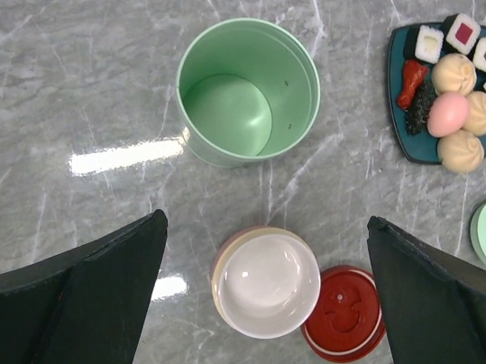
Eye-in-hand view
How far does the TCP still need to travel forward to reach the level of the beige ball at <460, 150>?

0.228 metres.

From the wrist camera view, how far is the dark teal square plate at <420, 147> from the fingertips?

0.363 metres.

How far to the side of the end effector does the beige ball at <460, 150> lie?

Right: 0.227 metres.

